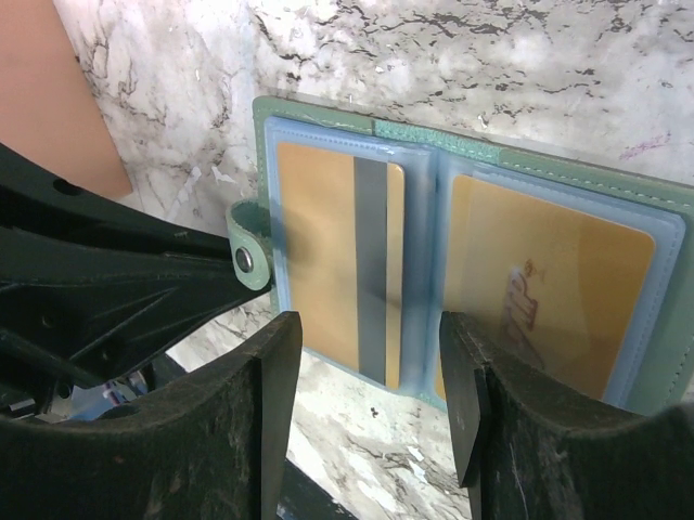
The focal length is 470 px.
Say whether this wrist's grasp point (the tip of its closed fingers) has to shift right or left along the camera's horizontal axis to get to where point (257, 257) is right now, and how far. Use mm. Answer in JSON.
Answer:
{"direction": "left", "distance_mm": 39}

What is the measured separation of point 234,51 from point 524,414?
0.17 metres

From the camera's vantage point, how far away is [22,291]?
0.563 ft

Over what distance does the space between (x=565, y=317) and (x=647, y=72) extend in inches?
2.41

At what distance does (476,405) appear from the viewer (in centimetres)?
9.0

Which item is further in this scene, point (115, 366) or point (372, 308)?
point (115, 366)

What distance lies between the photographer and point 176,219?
0.914ft

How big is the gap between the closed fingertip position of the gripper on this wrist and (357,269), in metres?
0.02

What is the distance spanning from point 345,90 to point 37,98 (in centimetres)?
21.1

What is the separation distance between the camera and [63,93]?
284 millimetres

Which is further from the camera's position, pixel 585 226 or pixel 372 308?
pixel 372 308

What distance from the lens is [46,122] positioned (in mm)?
278

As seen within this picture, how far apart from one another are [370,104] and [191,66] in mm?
104

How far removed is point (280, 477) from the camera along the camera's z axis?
0.394ft

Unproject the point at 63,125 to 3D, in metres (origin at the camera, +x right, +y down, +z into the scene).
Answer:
(-0.161, -0.077, 0.284)

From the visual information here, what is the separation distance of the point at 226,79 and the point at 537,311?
0.15 meters

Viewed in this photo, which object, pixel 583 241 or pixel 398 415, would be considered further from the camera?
pixel 398 415

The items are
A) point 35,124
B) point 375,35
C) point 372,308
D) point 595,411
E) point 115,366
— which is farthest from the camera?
point 35,124

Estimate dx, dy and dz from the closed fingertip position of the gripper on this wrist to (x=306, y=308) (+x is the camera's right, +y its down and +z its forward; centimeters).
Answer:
(-2.4, 0.0, 4.0)

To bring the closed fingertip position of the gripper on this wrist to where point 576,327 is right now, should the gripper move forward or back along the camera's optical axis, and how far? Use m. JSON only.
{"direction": "back", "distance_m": 0.032}

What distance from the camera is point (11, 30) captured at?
270mm

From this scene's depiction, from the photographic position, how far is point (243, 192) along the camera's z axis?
220 mm

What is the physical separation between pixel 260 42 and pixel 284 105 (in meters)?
0.02

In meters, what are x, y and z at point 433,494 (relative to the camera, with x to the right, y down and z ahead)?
(0.038, 0.104, 0.204)

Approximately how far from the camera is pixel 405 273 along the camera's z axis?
15.1 cm

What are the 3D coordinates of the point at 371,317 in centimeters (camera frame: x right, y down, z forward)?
(0.9, 2.1, 16.8)

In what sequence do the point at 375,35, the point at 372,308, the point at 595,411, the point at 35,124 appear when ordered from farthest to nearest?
the point at 35,124
the point at 372,308
the point at 375,35
the point at 595,411
